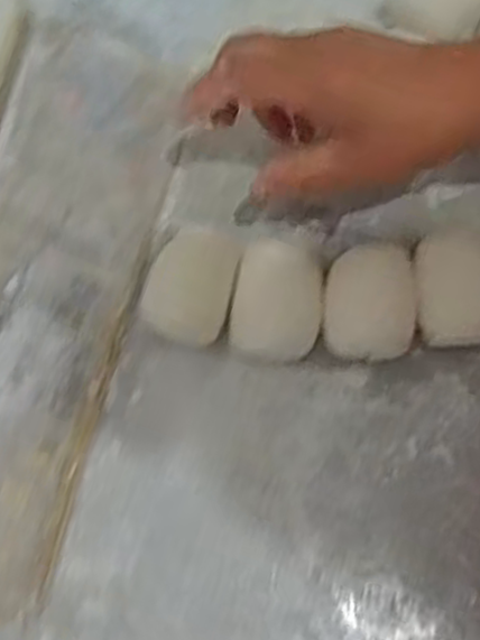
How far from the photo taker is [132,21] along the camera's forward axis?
0.547 m

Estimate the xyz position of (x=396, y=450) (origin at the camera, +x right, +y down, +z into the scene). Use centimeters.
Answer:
(8.7, 7.2, 47.1)

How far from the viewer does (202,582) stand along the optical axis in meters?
0.468

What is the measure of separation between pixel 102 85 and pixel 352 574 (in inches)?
12.08

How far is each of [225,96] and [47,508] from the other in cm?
24.4

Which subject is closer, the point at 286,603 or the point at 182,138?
the point at 286,603

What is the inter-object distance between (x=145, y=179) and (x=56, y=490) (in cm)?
18.5

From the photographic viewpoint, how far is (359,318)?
1.512ft

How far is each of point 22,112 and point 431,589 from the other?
0.337 metres

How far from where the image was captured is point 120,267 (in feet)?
1.601

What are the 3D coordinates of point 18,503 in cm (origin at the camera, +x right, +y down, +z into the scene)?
(-12.0, 10.0, 46.0)

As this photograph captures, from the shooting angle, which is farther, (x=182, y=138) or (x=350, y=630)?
(x=182, y=138)

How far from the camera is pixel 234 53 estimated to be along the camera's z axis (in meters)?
0.408

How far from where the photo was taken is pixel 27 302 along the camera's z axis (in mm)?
457

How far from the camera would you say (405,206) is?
1.632 ft

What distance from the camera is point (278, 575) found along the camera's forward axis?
1.524 feet

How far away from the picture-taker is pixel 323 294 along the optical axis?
462mm

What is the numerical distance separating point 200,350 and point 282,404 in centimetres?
5.6

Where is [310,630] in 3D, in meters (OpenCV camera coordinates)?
(0.038, 0.166, 0.456)

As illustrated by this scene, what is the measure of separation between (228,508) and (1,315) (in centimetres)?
16.4
